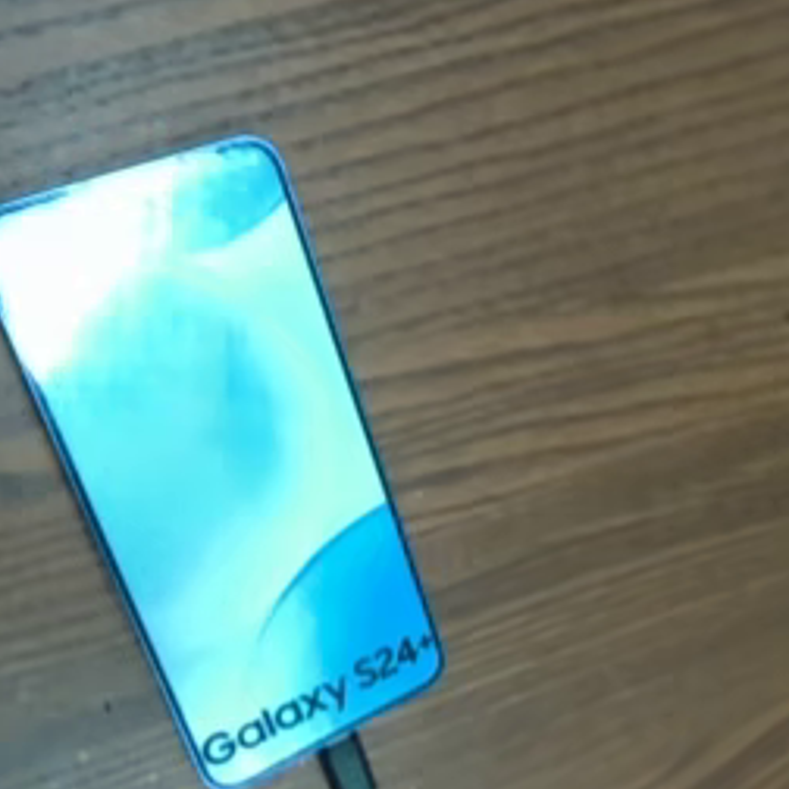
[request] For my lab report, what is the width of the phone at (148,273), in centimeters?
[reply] ~7.4 cm
